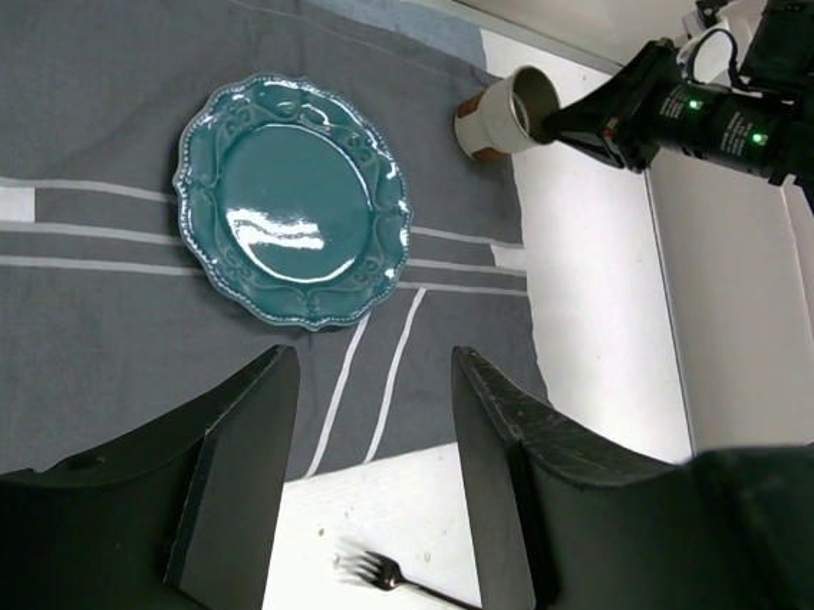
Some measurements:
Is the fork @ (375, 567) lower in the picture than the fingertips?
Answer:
Yes.
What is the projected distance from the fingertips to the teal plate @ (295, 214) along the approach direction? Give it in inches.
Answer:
9.9 in.
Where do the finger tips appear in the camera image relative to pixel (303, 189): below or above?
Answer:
Below.
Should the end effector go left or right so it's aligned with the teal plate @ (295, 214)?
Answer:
Left.
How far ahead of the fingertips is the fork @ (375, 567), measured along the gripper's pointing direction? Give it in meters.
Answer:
0.031 m.
